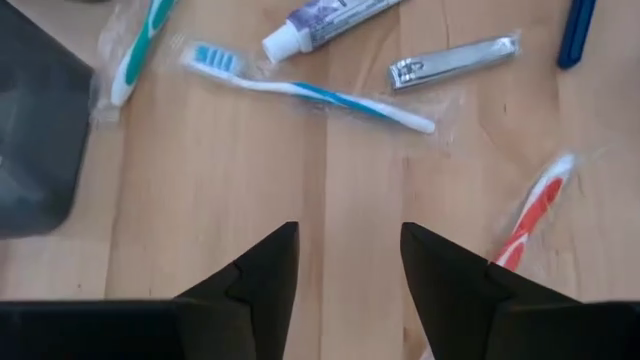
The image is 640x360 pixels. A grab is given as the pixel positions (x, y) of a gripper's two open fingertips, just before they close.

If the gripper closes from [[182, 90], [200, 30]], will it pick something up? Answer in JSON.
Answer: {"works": false, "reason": "slips"}

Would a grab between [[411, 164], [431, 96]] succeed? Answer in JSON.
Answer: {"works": false, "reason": "off_balance"}

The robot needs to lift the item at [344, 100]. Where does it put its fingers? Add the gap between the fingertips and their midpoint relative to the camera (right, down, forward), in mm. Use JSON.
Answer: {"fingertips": [[296, 117], [314, 72]], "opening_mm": 31, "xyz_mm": [-11, -56, 204]}

